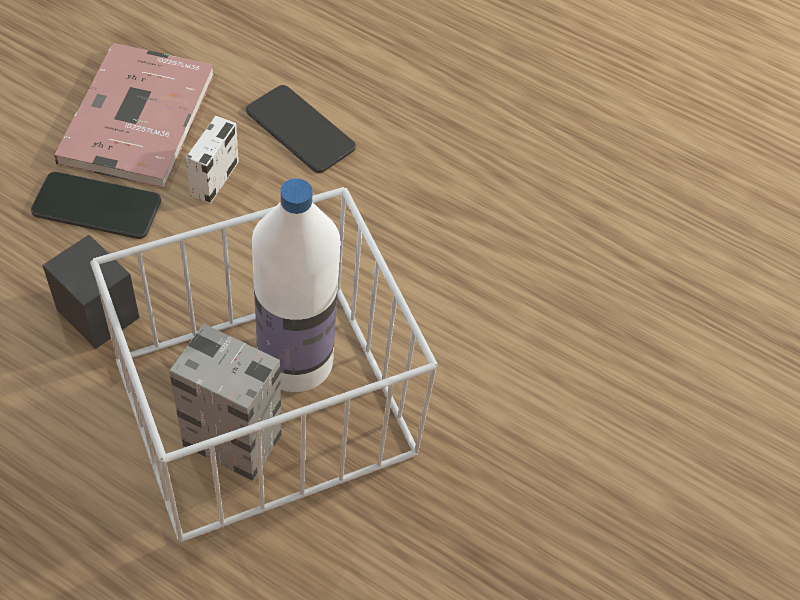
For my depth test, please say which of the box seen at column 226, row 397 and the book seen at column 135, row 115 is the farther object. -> book
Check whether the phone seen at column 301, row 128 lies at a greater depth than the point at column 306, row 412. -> yes
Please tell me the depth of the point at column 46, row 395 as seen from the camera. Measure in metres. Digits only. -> 1.24
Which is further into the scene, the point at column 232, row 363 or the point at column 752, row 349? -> point at column 752, row 349
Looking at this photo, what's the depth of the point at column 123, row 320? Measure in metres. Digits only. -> 1.29
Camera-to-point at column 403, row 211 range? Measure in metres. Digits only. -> 1.43
